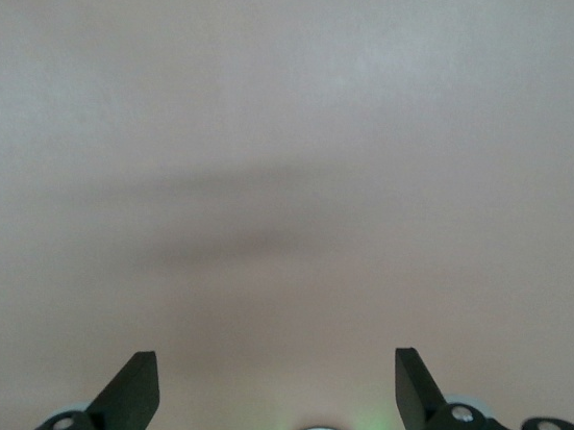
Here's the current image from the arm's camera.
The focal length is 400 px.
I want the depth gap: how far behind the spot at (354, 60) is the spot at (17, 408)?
About 0.190 meters.
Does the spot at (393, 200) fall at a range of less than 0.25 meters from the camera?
Nope.
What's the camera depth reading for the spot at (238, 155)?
About 0.614 meters.
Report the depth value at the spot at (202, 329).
About 0.690 meters.
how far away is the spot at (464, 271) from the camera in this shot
About 0.632 meters.
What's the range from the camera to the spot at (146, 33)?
About 0.579 meters.
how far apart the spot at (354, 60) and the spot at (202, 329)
About 0.494 meters.
